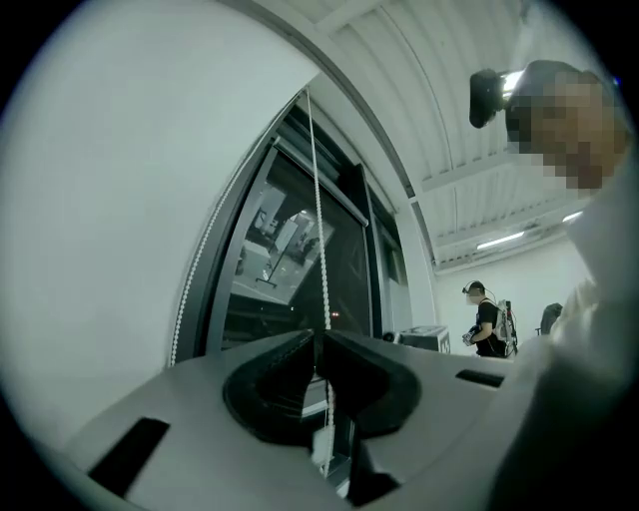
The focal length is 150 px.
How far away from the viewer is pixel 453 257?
9.854 feet

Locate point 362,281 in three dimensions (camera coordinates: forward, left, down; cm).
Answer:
(70.1, -21.0, 12.5)

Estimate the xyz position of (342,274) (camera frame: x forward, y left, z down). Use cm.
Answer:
(60.7, -9.7, 7.7)

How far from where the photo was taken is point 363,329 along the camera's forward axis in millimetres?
615

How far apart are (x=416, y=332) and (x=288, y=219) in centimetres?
44.3

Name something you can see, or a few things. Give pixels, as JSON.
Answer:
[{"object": "long ceiling light strip", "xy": [502, 240]}]

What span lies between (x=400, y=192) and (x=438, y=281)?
3.108 meters

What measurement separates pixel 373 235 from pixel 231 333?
2.620 feet

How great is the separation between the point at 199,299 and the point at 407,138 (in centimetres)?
178.6

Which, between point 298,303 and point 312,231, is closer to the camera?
point 298,303

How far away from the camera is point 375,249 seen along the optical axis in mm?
790

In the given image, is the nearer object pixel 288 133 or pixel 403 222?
pixel 288 133

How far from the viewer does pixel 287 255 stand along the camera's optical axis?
438 mm

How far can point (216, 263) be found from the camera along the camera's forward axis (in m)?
0.281

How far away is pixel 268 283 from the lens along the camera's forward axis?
0.372m

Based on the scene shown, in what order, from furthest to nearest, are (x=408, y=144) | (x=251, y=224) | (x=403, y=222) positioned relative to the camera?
1. (x=403, y=222)
2. (x=408, y=144)
3. (x=251, y=224)

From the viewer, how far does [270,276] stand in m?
0.382

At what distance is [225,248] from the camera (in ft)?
0.988
